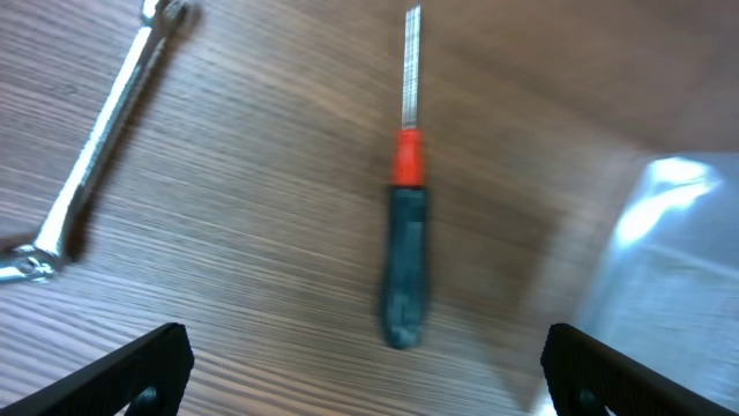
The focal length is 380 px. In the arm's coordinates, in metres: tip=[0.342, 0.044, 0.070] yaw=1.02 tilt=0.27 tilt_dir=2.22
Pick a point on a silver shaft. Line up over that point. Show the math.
Silver shaft: pixel (411, 59)
Going straight down, the gripper lands at: (351, 246)
Gap right in the image ≈ 0.025 m
Gap up in the image ≈ 0.083 m
Image right, in the arm's axes = (cos(yaw), sin(yaw)) = (cos(1.02), sin(1.02)) = (0.523, 0.852)
Image up, in the arm's axes = (-sin(yaw), cos(yaw)) = (-0.852, 0.523)
Move = gap right * image right + gap up * image up = 0.025 * (0.523, 0.852) + 0.083 * (-0.852, 0.523) = (-0.058, 0.065) m
New position = tip + move = (0.342, 0.044) + (-0.058, 0.065) = (0.284, 0.109) m
Length of the move = sqrt((-0.058)^2 + 0.065^2) = 0.087 m
Lined up before moving (within 0.02 m)? 0.087 >= 0.02, so no
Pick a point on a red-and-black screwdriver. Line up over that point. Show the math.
Red-and-black screwdriver: pixel (404, 295)
Going straight down, the gripper lands at: (351, 246)
Gap right in the image ≈ 0.024 m
Gap up in the image ≈ -0.017 m
Image right, in the arm's axes = (cos(yaw), sin(yaw)) = (cos(1.02), sin(1.02)) = (0.523, 0.852)
Image up, in the arm's axes = (-sin(yaw), cos(yaw)) = (-0.852, 0.523)
Move = gap right * image right + gap up * image up = 0.024 * (0.523, 0.852) + (-0.017) * (-0.852, 0.523) = (0.027, 0.012) m
New position = tip + move = (0.342, 0.044) + (0.027, 0.012) = (0.369, 0.056) m
Length of the move = sqrt(0.027^2 + 0.012^2) = 0.030 m
Lined up before moving (within 0.02 m)? 0.030 >= 0.02, so no
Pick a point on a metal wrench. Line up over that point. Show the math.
Metal wrench: pixel (31, 261)
Going straight down, the gripper lands at: (351, 246)
Gap right in the image ≈ -0.132 m
Gap up in the image ≈ -0.001 m
Image right, in the arm's axes = (cos(yaw), sin(yaw)) = (cos(1.02), sin(1.02)) = (0.523, 0.852)
Image up, in the arm's axes = (-sin(yaw), cos(yaw)) = (-0.852, 0.523)
Move = gap right * image right + gap up * image up = -0.132 * (0.523, 0.852) + (-0.001) * (-0.852, 0.523) = (-0.068, -0.113) m
New position = tip + move = (0.342, 0.044) + (-0.068, -0.113) = (0.274, -0.069) m
Length of the move = sqrt((-0.068)^2 + (-0.113)^2) = 0.132 m
Lined up before moving (within 0.02 m)? 0.132 >= 0.02, so no
